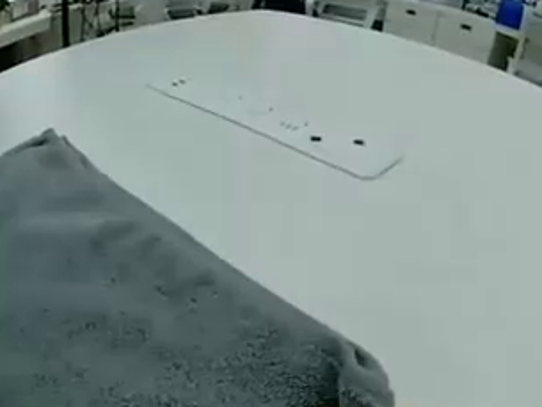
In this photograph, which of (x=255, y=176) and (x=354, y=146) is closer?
(x=255, y=176)

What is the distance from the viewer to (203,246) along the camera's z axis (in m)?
0.184

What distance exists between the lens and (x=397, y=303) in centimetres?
15.8

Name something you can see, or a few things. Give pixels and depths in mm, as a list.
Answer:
- table (514,242): 194 mm

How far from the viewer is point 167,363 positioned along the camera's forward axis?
12.3cm

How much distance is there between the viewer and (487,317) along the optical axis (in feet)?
0.489

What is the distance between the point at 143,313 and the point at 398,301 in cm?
11.2

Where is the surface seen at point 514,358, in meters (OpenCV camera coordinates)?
(0.104, 0.067, 0.129)

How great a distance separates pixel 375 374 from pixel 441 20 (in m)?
2.596

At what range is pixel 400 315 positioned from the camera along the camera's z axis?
153 millimetres

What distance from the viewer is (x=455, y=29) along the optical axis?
205.4cm

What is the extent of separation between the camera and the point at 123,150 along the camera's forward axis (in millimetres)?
275

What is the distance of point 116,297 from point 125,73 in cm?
38.7

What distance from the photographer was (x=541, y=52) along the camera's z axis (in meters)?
1.779

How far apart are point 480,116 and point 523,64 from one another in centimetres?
213.1

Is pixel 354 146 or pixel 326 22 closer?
pixel 354 146

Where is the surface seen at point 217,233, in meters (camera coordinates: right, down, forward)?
(-0.028, 0.015, 0.196)
